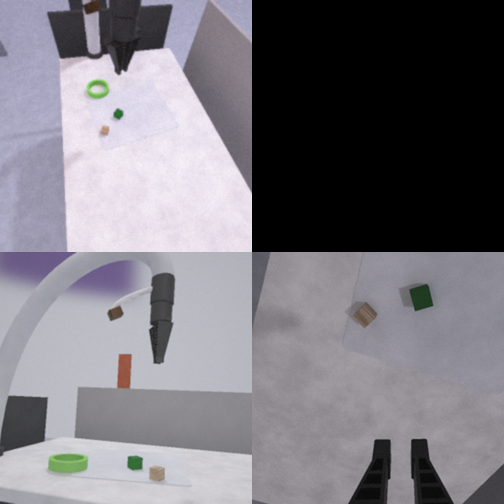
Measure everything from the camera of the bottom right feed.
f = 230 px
(1) how far away is the block at (421, 297) from the camera in this shot
[a] 16 cm
[b] 23 cm
[c] 48 cm
[d] 33 cm
Solution: d
(2) In terms of distance from the camera, does pixel (256, 274) exceed pixel (502, 315)?
[a] No
[b] Yes
Solution: b
(3) Which lies at a shorter distance from the camera: pixel (428, 400) or pixel (257, 278)?
[a] pixel (257, 278)
[b] pixel (428, 400)
Solution: b
(4) Compute the depth of pixel (276, 411) in camera coordinates.
[a] 51 cm
[b] 17 cm
[c] 36 cm
[d] 25 cm
Solution: a
(5) In this picture, how far from the camera is pixel (361, 282)?
[a] 11 cm
[b] 16 cm
[c] 24 cm
[d] 36 cm
Solution: d
(6) So how far away from us is pixel (300, 284) in this picture?
[a] 55 cm
[b] 37 cm
[c] 25 cm
Solution: b
(7) what is distance between the block at (421, 297) and pixel (256, 274)
[a] 106 cm
[b] 75 cm
Solution: a
